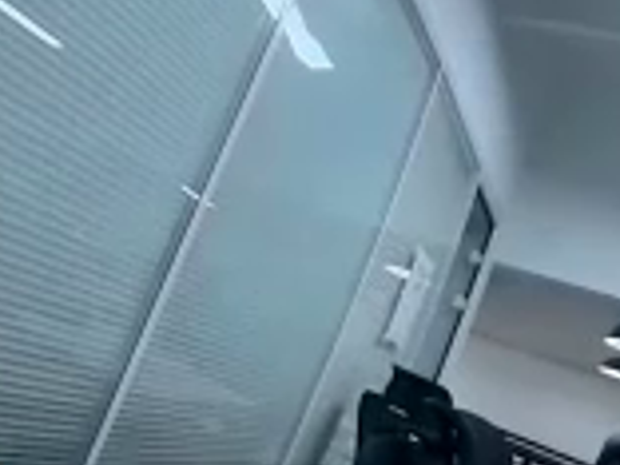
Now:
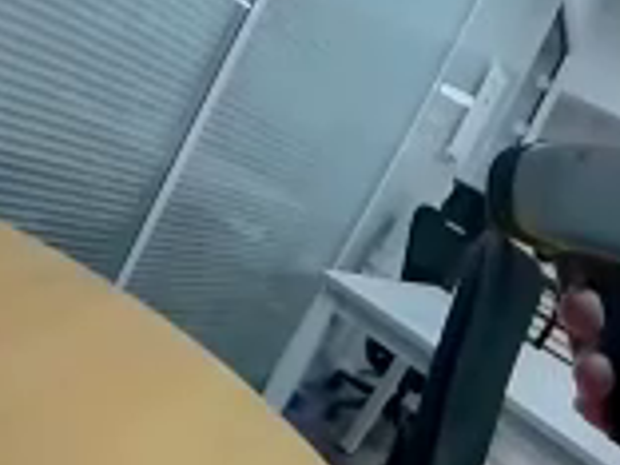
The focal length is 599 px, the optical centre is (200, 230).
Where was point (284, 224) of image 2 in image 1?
[233, 423]
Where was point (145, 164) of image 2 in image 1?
[99, 378]
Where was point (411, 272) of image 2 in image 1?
[361, 459]
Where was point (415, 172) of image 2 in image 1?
[356, 360]
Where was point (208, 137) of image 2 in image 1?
[158, 342]
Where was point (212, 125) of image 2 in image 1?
[161, 330]
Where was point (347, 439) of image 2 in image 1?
out of view
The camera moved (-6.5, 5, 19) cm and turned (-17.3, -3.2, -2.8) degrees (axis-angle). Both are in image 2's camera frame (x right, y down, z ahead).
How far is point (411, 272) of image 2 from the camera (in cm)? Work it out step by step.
In image 1: (361, 459)
Lens distortion: too large to triangulate
Depth ≈ 240.3 cm
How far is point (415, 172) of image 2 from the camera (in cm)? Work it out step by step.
In image 1: (356, 360)
Lens distortion: too large to triangulate
Depth ≈ 233.6 cm
